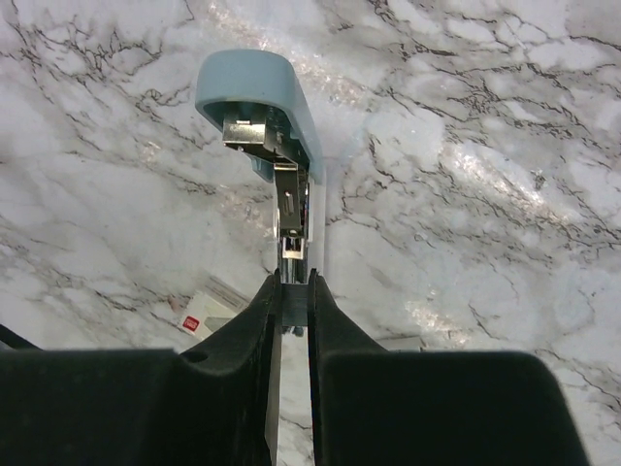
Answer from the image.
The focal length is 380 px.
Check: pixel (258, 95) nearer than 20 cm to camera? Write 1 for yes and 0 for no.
1
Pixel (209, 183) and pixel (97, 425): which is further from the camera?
Pixel (209, 183).
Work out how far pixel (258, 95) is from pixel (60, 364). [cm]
8.3 cm.
